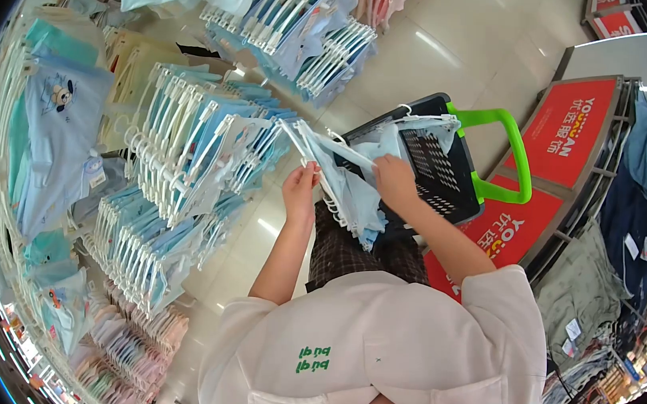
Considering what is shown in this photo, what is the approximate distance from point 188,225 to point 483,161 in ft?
4.90

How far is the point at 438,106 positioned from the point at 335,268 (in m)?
0.55

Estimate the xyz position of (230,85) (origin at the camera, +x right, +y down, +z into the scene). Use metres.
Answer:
(-0.294, -0.362, 0.668)

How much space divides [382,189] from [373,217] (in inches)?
15.91

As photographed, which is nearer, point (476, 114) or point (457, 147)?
point (476, 114)

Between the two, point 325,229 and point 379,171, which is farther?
point 325,229

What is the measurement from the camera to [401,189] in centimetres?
43.3

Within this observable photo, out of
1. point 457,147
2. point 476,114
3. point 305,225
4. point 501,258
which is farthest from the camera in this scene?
point 501,258

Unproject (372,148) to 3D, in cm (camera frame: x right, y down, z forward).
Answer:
(12.6, -14.0, 62.2)

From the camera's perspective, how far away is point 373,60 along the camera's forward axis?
3.847 ft

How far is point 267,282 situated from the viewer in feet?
1.32

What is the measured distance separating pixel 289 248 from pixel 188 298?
1.97 meters

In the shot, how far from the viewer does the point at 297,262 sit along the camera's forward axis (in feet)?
1.41

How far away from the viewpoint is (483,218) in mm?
977

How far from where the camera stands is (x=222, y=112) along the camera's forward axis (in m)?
0.41

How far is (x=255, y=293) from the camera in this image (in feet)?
1.33

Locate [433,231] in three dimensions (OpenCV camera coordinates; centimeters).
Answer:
(19.6, 5.3, 40.5)

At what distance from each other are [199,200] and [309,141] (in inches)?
11.51

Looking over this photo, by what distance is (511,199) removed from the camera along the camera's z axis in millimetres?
467

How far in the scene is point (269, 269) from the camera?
417mm

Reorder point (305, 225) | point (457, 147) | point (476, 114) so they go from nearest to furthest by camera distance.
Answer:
point (305, 225) < point (476, 114) < point (457, 147)

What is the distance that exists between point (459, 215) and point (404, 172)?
16.46 inches

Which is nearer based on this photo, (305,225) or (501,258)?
(305,225)
